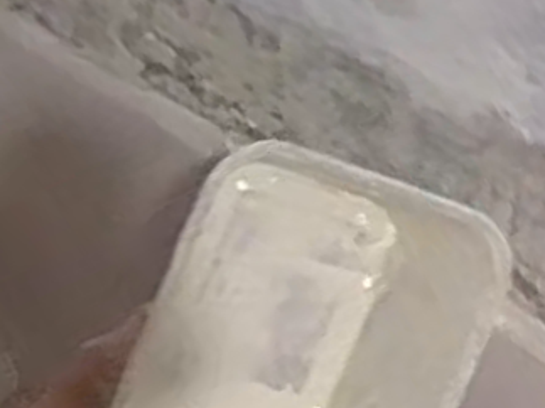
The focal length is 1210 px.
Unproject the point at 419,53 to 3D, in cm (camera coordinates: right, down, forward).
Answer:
(5.7, -5.9, 47.3)

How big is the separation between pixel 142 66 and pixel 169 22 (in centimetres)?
4.4

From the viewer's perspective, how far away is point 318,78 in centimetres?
52.6

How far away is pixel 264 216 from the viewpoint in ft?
1.605

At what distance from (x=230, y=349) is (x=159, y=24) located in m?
0.168

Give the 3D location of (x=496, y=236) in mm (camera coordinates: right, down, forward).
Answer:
(80, 12, 428)

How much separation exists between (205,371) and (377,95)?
0.134m

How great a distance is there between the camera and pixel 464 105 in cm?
47.6

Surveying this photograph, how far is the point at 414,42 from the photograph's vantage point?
0.471 meters

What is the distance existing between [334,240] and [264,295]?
37 millimetres

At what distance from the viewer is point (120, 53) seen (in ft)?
2.013

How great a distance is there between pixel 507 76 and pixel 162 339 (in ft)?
0.560

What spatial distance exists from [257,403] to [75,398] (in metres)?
0.076

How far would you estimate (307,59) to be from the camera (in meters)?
0.522

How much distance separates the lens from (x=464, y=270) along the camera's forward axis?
450 mm

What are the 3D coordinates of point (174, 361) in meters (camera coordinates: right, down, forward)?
(-0.039, 0.064, 0.493)

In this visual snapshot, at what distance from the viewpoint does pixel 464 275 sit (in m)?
0.449

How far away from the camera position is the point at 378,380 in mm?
490
